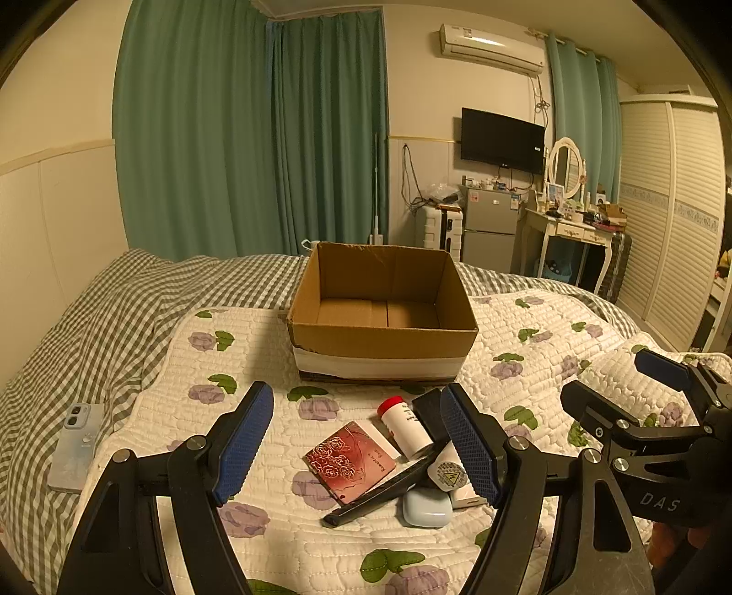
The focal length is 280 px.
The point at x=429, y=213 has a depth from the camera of 1.716 m.
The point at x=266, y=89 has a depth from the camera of 1.635 m.
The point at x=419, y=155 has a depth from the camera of 1.911 m.
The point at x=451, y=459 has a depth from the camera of 0.218 m.
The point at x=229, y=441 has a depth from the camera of 0.077 m.
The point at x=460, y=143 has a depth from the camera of 1.795 m.
